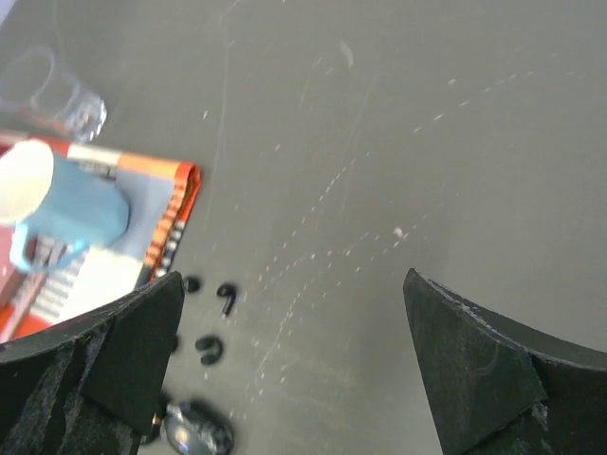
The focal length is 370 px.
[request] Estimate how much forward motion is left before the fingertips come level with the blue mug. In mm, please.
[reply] About 150mm.
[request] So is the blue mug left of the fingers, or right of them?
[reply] Left.
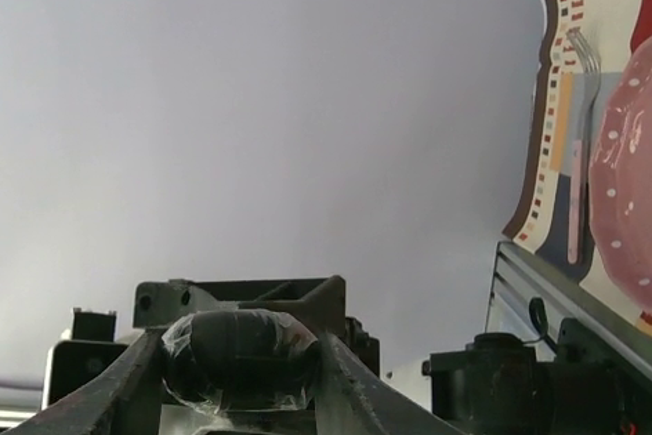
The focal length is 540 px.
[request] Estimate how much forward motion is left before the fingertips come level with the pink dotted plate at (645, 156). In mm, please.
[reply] About 241mm.
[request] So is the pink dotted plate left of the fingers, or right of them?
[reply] Right.
